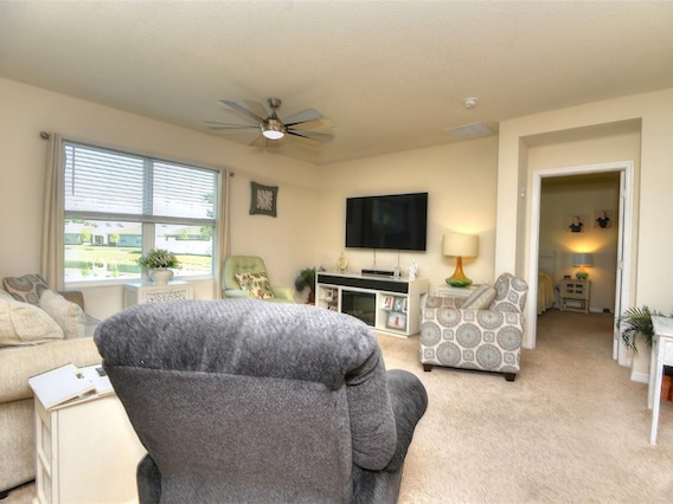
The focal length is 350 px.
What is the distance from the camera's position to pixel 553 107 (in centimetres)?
329

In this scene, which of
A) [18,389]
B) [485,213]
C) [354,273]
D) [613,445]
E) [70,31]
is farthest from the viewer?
[354,273]

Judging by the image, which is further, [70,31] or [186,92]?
[186,92]

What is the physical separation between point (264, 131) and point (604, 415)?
3351mm

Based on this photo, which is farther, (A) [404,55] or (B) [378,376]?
(A) [404,55]

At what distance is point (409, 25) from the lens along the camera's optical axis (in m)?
2.17

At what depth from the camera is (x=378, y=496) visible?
0.89m

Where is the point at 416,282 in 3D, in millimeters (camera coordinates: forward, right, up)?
(4467, 1040, -388)

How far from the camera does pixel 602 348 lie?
152 inches

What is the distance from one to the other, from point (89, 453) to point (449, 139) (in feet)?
14.5

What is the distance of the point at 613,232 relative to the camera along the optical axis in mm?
6114

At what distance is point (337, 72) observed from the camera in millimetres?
2791

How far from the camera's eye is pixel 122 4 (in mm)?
2114

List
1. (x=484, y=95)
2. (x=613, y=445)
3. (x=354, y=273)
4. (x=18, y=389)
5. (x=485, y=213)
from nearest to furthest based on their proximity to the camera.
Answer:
(x=18, y=389)
(x=613, y=445)
(x=484, y=95)
(x=485, y=213)
(x=354, y=273)

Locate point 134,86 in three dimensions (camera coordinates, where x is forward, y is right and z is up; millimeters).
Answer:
(3209, -1794, 1476)

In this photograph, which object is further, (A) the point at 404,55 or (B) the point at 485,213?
(B) the point at 485,213

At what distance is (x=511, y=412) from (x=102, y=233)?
4.13 meters

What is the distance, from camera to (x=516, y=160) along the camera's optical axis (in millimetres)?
3628

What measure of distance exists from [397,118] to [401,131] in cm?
44

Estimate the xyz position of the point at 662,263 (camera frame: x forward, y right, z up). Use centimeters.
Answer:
(286, 278, -10)

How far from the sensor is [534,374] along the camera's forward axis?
3089 mm

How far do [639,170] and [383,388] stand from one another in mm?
3922

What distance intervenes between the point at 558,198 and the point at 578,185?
40cm
